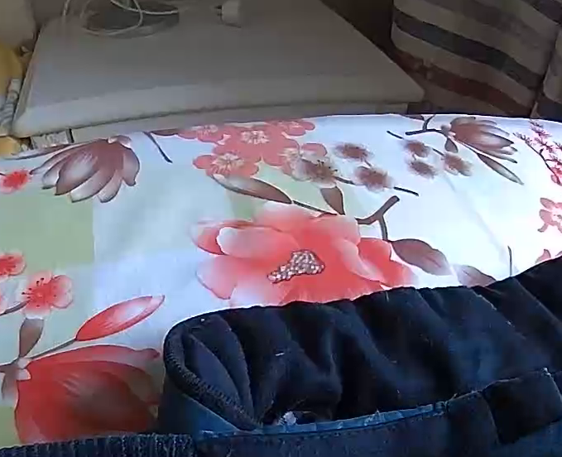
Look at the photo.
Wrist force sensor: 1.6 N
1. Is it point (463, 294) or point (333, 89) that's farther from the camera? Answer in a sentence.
Between point (463, 294) and point (333, 89), the one lying at greater depth is point (333, 89).
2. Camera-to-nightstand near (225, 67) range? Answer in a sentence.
The camera depth at the nightstand near (225, 67) is 0.665 m.
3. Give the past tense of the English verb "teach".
Taught
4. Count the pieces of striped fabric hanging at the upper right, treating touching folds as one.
Just one
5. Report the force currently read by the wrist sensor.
The wrist sensor reads a force of 1.6 N.
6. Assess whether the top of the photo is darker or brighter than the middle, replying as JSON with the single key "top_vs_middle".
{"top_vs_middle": "darker"}
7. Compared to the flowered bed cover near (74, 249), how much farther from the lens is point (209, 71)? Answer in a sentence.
The depth offset of point (209, 71) relative to the flowered bed cover near (74, 249) is 0.458 m.
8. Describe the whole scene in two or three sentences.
A dark, padded garment lies across a surface covered with floral fabric in white, pale green, coral and brown. Behind it is a pale, flat-topped piece of furniture with a white cable on it, and striped fabric hangs at the upper right.
